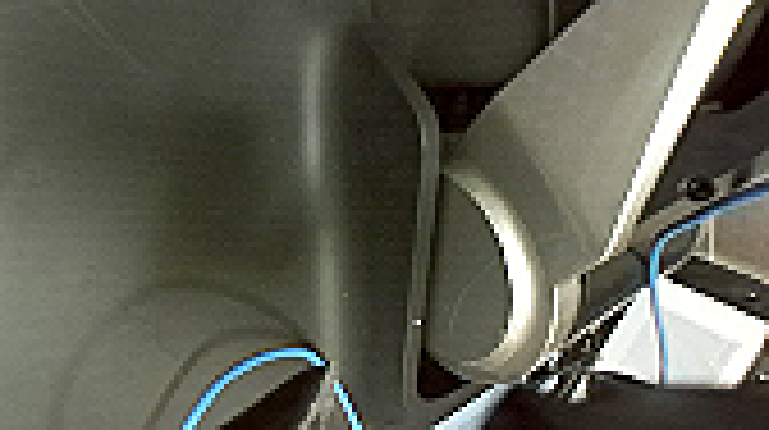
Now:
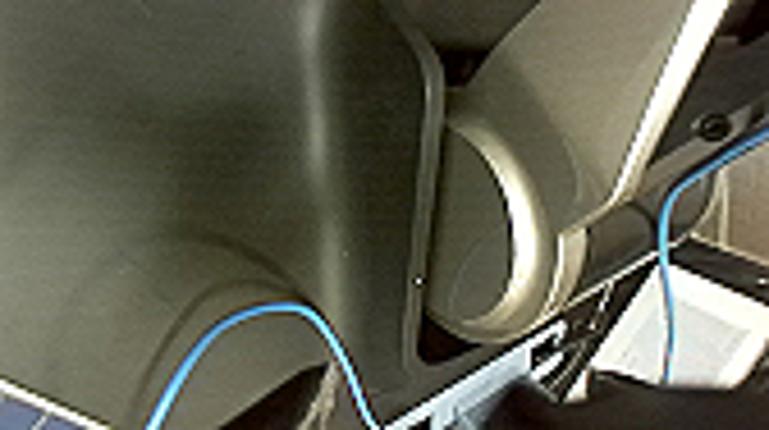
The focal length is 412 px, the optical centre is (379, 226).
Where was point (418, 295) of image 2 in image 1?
[418, 335]
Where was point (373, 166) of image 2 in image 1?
[371, 211]
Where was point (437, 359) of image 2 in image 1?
[434, 395]
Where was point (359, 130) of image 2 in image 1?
[357, 176]
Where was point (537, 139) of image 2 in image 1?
[532, 189]
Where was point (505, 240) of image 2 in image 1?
[501, 284]
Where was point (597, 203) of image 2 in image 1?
[591, 256]
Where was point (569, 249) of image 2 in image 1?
[565, 299]
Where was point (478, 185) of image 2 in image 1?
[473, 232]
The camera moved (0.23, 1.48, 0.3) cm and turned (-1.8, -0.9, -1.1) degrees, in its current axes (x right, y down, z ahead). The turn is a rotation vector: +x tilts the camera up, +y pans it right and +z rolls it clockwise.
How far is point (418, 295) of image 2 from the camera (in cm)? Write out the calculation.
Match in image 1: (418, 335)
Lens distortion: small
Without the rotation = (418, 335) rotated by (1.8, 0.9, 1.1) degrees = (422, 322)
Parallax in y = 322 - 295 = 27 px
Pixels from centre = 322 - 226 = 96 px
Depth = (focal length · move down - pixels from centre · move ahead) / parallax = (412 · 1.48 - 96 · 0.3) / 27 = (609.76 - 28.8) / 27 = 580.96 / 27 = 21.5 cm
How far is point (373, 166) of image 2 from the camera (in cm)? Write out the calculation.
Match in image 1: (371, 211)
Lens distortion: small
Without the rotation = (371, 211) rotated by (1.8, 0.9, 1.1) degrees = (378, 198)
Parallax in y = 198 - 166 = 32 px
Pixels from centre = 198 - 226 = -28 px
Depth = (focal length · move down - pixels from centre · move ahead) / parallax = (412 · 1.48 - (-28) · 0.3) / 32 = (609.76 - (-8.4)) / 32 = 618.16 / 32 = 19.3 cm
